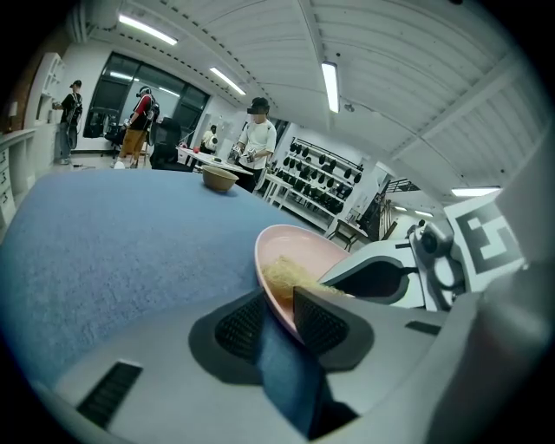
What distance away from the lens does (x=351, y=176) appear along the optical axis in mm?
2760

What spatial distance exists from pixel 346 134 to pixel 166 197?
4.155 m

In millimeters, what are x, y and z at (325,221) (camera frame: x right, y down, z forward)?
(1377, -14, 3596)

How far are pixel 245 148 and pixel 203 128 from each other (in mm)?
3410

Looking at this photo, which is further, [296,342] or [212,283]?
[212,283]

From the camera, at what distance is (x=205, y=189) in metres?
0.322

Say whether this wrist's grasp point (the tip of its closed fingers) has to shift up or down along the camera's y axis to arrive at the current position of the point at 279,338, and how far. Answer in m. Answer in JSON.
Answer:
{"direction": "down", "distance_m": 0.050}

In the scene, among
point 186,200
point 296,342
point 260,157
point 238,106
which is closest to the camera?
point 296,342

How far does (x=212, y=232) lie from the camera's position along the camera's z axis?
192mm

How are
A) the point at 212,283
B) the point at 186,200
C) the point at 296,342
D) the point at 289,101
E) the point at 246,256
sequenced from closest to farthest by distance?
the point at 296,342
the point at 212,283
the point at 246,256
the point at 186,200
the point at 289,101

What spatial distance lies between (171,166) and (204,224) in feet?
6.748

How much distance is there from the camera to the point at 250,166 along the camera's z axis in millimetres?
1538

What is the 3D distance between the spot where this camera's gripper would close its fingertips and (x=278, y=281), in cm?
1.1

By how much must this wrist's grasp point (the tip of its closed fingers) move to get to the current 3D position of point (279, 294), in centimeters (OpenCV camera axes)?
(-0.5, 1.9, 1.1)

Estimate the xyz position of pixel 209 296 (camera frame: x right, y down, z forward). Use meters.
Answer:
(-0.064, 0.071, 0.107)

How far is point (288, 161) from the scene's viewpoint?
3232 millimetres

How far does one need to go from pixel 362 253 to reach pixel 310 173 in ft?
11.014

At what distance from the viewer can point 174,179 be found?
0.929 ft

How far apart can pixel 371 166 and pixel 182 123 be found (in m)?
5.713

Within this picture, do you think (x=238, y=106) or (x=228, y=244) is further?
(x=238, y=106)

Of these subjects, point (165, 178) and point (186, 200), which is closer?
point (186, 200)

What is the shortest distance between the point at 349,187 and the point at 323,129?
1883 mm

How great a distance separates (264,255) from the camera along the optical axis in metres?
0.176

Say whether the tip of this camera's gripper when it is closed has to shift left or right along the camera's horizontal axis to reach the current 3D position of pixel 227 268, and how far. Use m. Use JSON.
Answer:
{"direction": "left", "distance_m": 0.068}

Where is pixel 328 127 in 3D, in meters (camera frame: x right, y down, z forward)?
(1.364, -2.519, 2.933)

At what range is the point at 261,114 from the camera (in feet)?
4.056

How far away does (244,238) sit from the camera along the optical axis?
0.221 metres
